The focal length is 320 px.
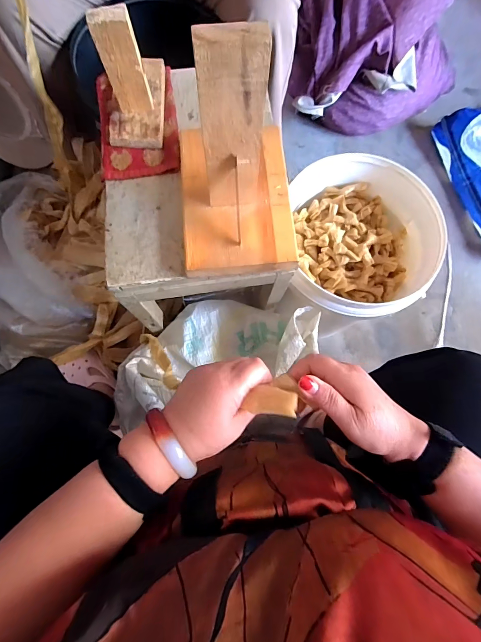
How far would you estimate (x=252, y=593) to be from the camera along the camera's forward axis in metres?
0.19

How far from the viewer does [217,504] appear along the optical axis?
0.28m

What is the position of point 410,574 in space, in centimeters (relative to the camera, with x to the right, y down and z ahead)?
(10.1, 15.0, 19.2)

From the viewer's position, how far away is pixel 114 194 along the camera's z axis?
1.465ft

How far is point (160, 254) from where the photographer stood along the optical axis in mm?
426

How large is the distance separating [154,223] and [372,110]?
0.85 meters

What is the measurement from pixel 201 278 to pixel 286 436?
23.9 cm

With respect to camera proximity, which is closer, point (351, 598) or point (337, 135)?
point (351, 598)

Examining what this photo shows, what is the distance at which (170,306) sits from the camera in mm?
781

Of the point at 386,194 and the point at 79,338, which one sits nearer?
the point at 386,194

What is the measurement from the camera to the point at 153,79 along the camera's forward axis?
1.568 ft

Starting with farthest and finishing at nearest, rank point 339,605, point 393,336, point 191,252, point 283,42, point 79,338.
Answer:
point 393,336 → point 79,338 → point 283,42 → point 191,252 → point 339,605

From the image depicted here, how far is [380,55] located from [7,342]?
3.891 ft

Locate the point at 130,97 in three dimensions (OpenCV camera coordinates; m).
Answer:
(-0.149, -0.304, 0.441)

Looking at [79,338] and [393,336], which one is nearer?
[79,338]

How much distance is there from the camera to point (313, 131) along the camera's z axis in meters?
1.03

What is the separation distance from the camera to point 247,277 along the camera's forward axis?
44.9 cm

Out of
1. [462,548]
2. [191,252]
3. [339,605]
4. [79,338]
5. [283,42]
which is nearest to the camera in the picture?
[339,605]

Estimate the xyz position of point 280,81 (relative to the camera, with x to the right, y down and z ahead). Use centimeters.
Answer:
(8.3, -50.4, 68.1)

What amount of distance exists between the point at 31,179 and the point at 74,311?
43.2 cm

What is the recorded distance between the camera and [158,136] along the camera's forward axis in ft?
1.49

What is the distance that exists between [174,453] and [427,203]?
0.60 m

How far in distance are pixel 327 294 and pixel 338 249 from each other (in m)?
0.12
